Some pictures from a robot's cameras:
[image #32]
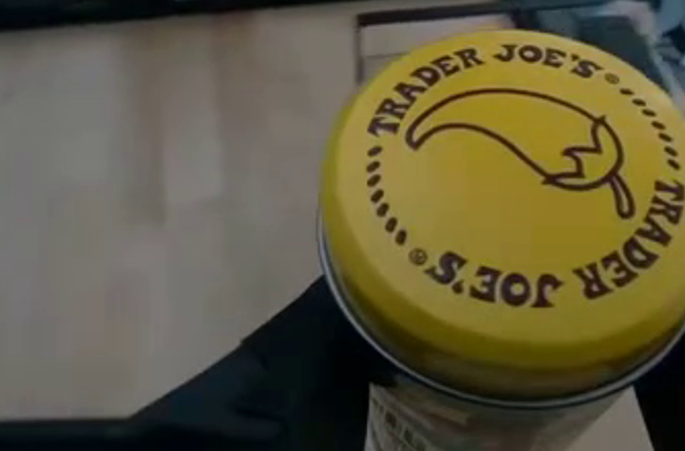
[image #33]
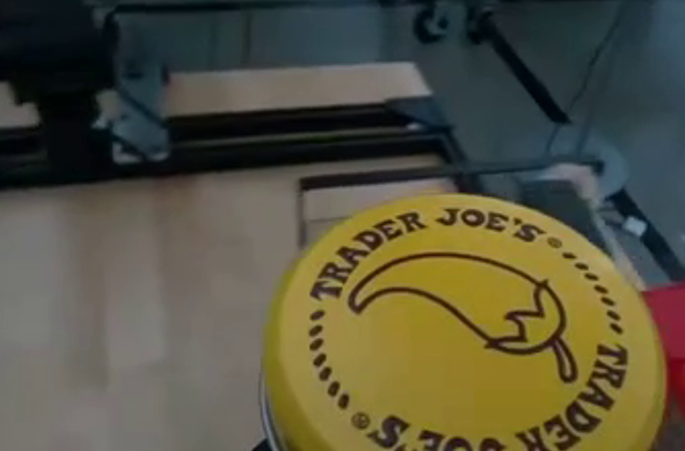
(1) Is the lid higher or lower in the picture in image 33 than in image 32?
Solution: lower
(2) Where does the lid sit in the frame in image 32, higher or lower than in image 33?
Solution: higher
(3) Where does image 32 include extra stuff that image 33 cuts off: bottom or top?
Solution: bottom
